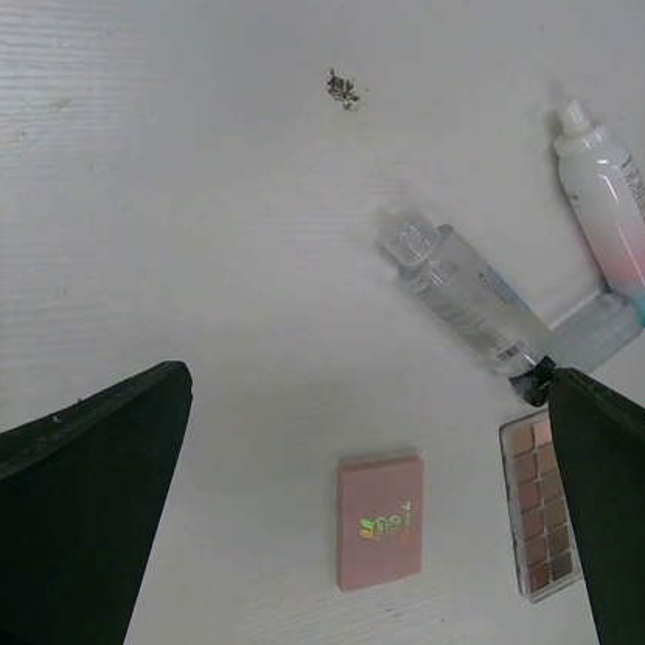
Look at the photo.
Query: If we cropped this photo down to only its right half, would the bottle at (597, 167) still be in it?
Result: yes
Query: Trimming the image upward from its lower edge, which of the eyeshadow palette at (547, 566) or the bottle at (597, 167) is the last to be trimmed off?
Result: the bottle
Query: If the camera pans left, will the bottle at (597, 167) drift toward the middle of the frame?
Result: no
